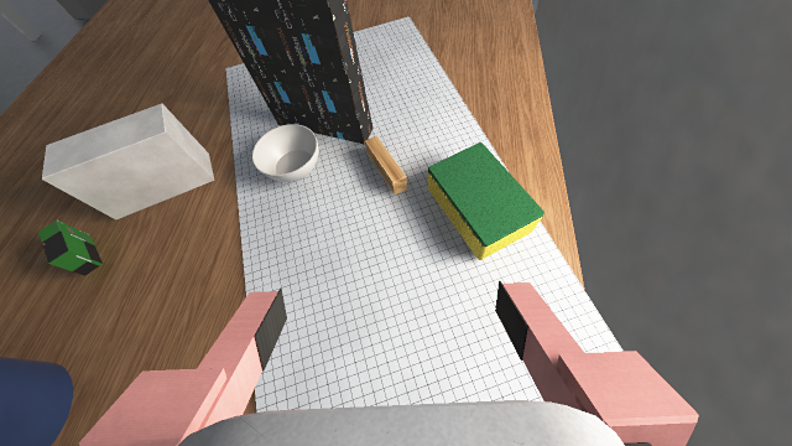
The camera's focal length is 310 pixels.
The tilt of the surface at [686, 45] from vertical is 0°.
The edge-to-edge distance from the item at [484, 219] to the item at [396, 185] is 2.4 centimetres.
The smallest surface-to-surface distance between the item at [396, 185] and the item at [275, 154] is 5.6 centimetres.
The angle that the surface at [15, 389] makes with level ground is 88°.
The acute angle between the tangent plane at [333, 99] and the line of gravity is 0°.
